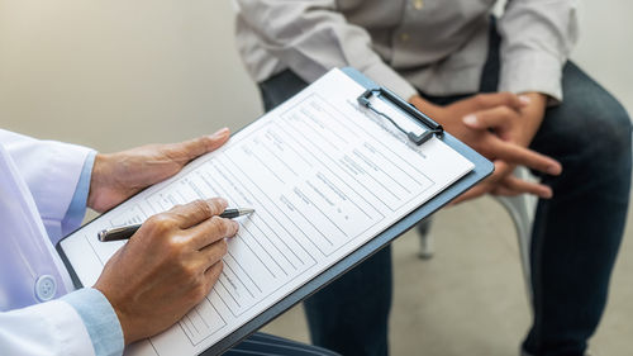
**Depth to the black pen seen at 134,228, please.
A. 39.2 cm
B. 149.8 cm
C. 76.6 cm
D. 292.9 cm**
C.

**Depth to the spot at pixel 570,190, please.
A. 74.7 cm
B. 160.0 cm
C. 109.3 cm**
C.

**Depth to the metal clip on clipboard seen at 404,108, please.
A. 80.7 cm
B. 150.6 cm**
A.

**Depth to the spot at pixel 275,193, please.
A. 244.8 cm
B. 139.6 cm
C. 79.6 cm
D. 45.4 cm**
C.

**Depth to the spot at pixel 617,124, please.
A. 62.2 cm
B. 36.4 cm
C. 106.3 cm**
C.

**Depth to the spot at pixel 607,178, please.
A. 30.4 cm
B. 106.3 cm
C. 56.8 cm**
B.

